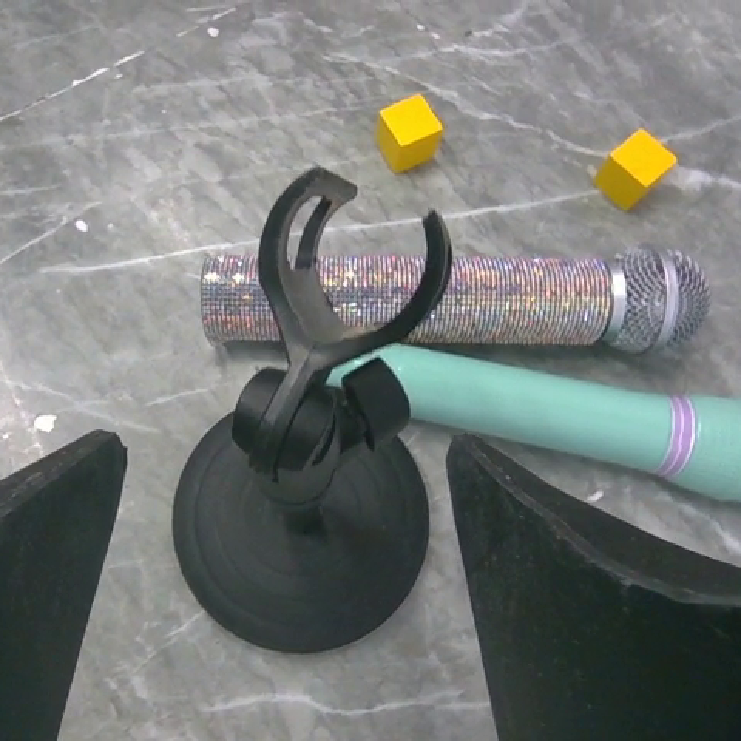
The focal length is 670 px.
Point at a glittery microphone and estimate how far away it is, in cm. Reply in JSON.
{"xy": [627, 301], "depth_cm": 29.4}
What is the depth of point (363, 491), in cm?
29.6
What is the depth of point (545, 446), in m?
0.302
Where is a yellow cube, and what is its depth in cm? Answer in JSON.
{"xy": [409, 130], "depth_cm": 34.1}
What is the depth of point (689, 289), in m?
0.292
